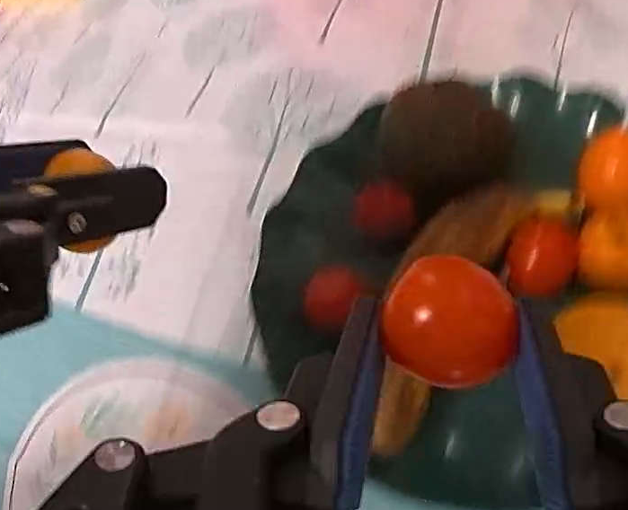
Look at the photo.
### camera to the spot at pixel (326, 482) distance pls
The spot at pixel (326, 482) sits about 7.6 cm away.

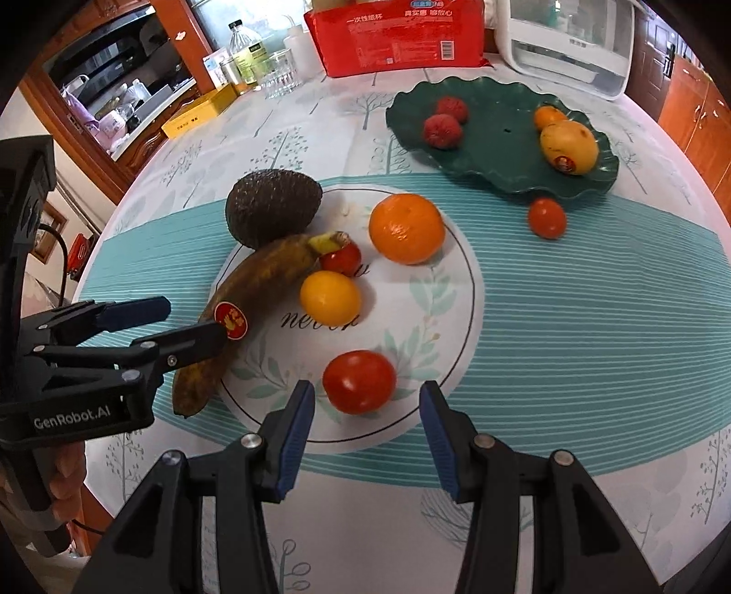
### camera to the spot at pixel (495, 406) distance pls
The spot at pixel (495, 406) sits about 13.4 cm away.

